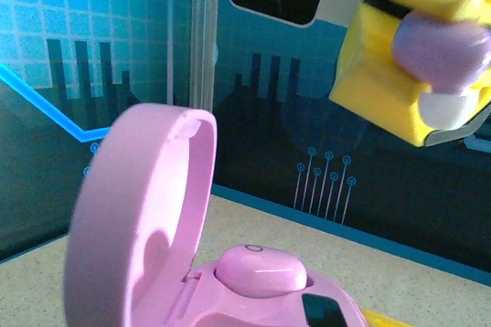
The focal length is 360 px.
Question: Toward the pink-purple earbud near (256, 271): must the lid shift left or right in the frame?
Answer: right

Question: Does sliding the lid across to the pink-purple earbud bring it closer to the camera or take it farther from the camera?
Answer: farther

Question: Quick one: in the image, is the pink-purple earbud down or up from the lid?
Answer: down

